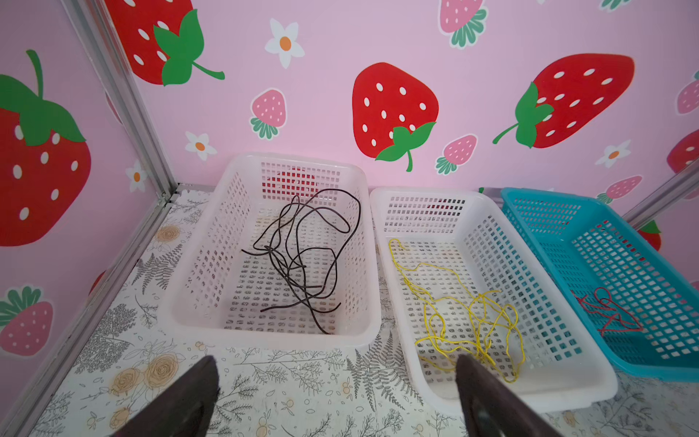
For my lab report, what is the width of the white perforated plastic basket at x=224, y=284 in metres? Tell me briefly. Around 0.265 meters, I'd say.
Could you estimate how far the teal basket at x=591, y=251 is from the camera in metres? Answer in a sentence. It's roughly 0.551 meters from the lens.
Can you tell how far the white perforated plastic basket at x=224, y=284 is from the camera in metres? Tell me briefly. Somewhere near 0.399 meters.
